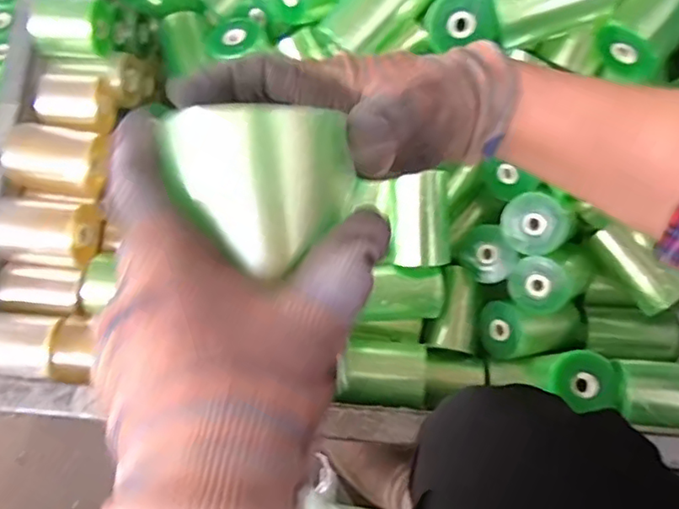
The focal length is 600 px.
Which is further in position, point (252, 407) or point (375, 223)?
point (375, 223)

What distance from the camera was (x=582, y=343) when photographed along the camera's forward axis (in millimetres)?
734

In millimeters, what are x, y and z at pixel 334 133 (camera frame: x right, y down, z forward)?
(-2, -45, 225)

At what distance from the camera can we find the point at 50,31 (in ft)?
2.144

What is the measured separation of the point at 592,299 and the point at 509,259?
0.140 meters

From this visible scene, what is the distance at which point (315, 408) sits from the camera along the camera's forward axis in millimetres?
178

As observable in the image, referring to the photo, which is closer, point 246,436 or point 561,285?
point 246,436

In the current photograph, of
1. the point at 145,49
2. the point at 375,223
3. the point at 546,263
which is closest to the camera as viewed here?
the point at 375,223

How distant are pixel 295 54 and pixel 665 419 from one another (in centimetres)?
58.0

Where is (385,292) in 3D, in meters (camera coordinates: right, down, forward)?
(0.052, 0.044, 0.682)

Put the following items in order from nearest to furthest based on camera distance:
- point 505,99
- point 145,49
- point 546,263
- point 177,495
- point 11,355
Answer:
point 177,495
point 505,99
point 11,355
point 546,263
point 145,49

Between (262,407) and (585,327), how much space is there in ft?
2.148

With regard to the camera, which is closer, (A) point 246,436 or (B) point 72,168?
(A) point 246,436

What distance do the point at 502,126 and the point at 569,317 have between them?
50.0 cm

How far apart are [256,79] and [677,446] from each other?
20.50 inches

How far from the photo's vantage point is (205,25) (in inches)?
30.64

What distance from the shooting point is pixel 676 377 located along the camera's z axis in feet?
1.918

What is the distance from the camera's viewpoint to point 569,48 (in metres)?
0.653

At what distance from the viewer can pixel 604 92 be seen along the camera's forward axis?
0.996 ft

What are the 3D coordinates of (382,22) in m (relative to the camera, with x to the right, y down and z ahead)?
(0.045, -0.243, 0.632)

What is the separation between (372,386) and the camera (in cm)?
64.9

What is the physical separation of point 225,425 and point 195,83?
0.614ft

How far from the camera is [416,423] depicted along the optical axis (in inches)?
22.19
